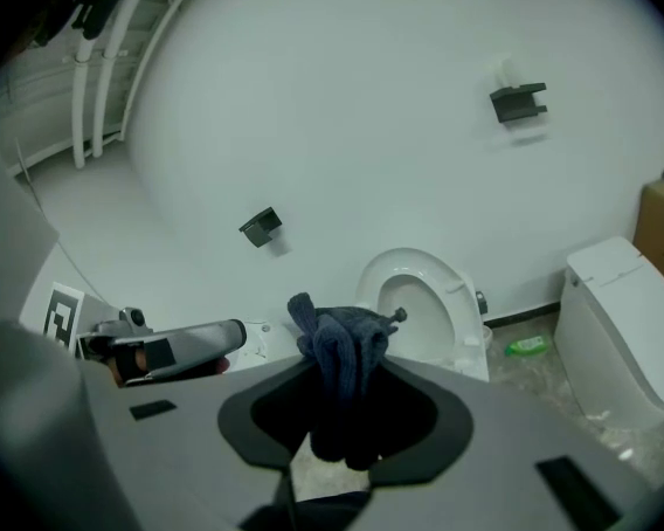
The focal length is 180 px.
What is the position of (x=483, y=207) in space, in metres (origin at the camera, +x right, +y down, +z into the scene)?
(0.544, -0.216, 0.496)

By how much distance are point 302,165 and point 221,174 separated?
0.48 metres

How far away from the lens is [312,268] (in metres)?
0.94

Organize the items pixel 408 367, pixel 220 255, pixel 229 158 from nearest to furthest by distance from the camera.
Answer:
pixel 408 367 → pixel 229 158 → pixel 220 255

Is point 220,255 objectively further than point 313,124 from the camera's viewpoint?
Yes

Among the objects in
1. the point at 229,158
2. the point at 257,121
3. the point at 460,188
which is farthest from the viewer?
the point at 229,158

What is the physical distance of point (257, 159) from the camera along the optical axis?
690mm

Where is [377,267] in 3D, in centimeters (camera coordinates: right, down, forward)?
(11.9, 0.4, 45.5)

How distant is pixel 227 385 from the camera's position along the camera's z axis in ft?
0.20

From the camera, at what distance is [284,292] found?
113.9 cm

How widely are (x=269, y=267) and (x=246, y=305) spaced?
620mm

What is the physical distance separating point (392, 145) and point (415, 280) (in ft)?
1.48

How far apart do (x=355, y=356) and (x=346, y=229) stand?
69.2cm

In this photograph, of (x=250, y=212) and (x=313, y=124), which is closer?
(x=313, y=124)

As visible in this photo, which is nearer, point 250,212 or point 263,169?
point 263,169

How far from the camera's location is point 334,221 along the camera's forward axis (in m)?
0.74

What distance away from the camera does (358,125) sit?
50.9cm

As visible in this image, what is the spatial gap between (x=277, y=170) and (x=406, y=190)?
0.53 metres

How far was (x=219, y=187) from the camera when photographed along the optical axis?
84.1 centimetres

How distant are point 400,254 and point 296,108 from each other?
64.3 centimetres

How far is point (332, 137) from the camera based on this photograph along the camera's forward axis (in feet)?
1.83

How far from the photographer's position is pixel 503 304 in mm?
655

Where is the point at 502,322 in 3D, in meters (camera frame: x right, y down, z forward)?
(0.939, 0.314, 0.704)
